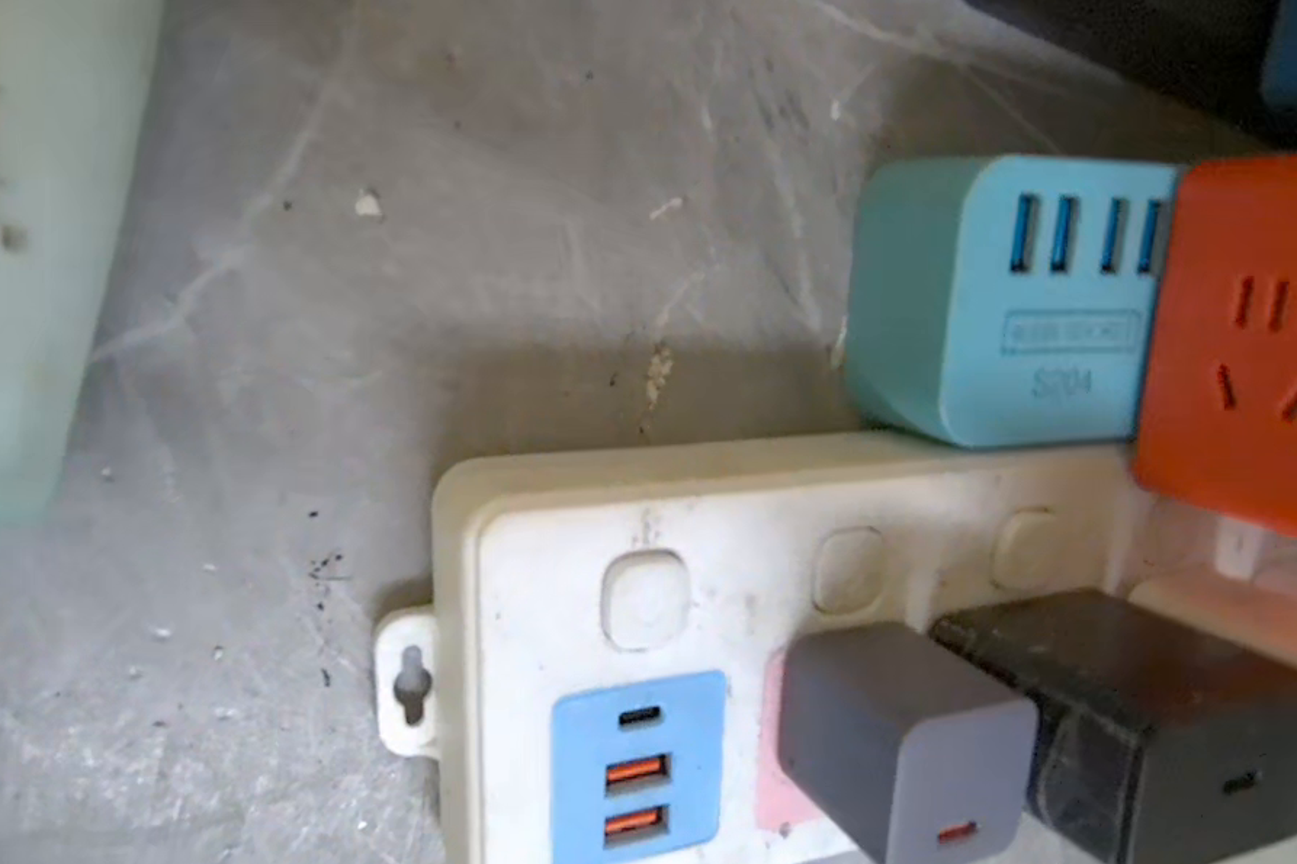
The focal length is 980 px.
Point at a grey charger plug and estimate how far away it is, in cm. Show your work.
Location: (885, 754)
Endpoints: (843, 832), (956, 657)
Size in pixels = sqrt((956 - 843)^2 + (832 - 657)^2) = 208 px
Real size: about 3.3 cm
Depth = focal length * real size / size in pixels = 980 * 3.3 / 208 = 15.5 cm
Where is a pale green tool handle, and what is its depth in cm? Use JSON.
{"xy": [22, 119], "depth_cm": 11.9}
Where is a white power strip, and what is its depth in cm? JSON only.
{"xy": [567, 558], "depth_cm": 15.4}
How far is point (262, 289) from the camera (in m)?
0.15
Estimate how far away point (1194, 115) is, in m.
0.21
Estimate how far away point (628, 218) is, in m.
0.17
